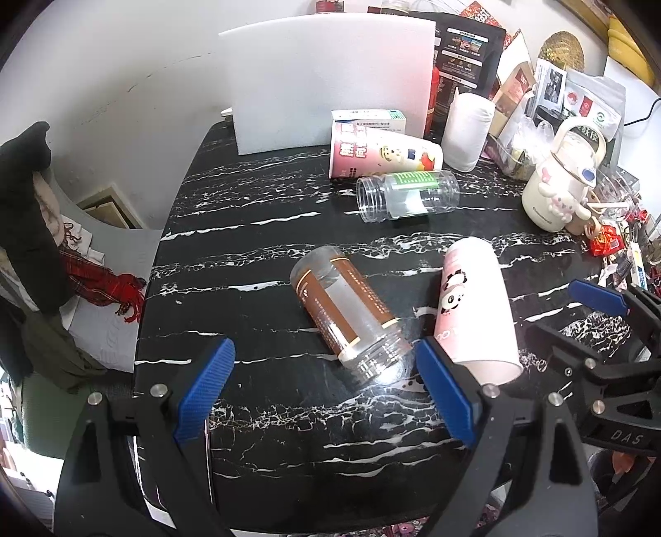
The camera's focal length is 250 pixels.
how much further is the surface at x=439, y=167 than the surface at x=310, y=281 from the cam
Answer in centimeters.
10.6 cm.
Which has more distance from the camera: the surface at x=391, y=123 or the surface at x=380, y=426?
The surface at x=391, y=123.
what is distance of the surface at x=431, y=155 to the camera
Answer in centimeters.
32.1 cm.
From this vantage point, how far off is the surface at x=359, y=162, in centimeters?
32.5 cm.
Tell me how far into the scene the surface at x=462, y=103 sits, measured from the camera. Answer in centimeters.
29.9 cm.
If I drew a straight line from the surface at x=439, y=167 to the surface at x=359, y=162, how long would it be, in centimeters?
12.2 cm.
